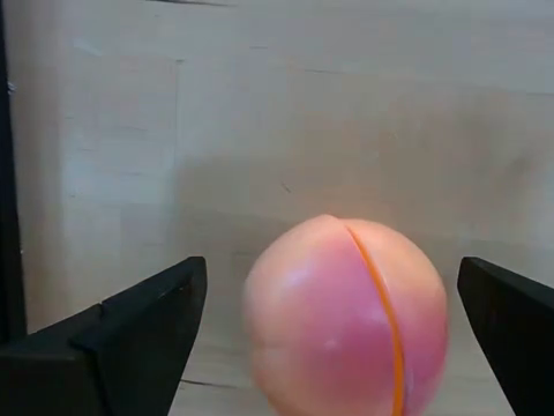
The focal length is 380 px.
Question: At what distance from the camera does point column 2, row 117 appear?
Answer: 0.118 m.

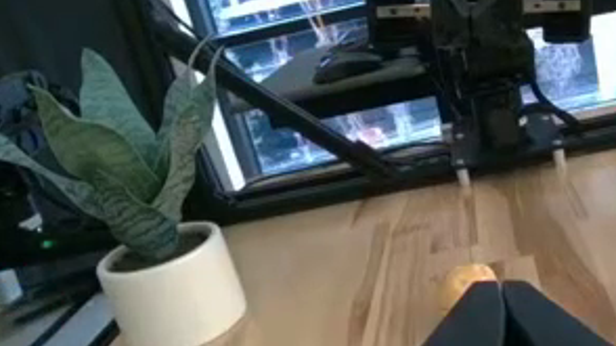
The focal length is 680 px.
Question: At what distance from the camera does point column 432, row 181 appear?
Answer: 0.762 m.

